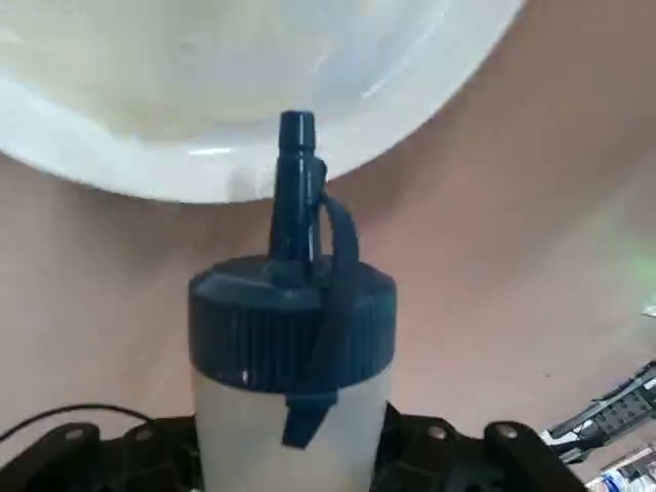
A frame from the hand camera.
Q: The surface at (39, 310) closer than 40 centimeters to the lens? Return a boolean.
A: True
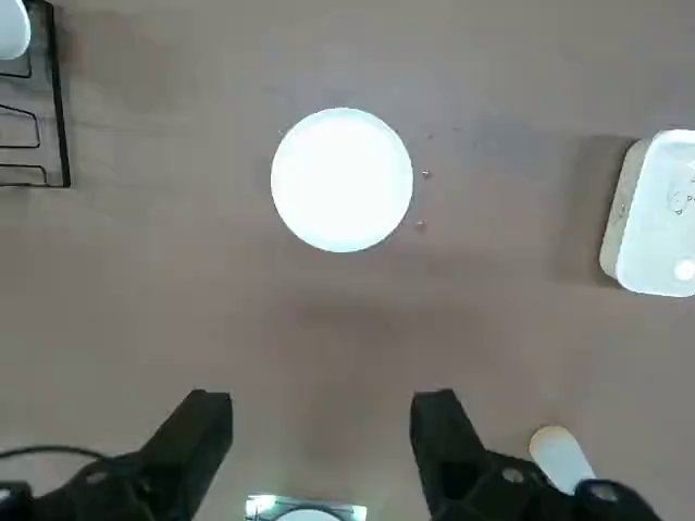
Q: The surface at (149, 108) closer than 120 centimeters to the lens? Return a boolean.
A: True
